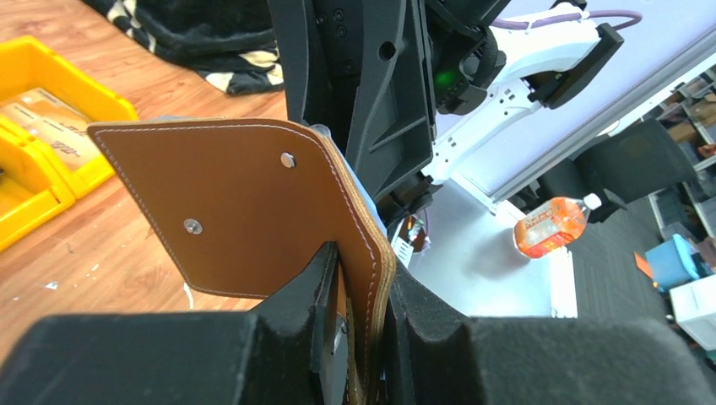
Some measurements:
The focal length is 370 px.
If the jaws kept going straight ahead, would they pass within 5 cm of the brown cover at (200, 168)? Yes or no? No
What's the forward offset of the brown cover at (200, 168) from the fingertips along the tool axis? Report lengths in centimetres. 2.0
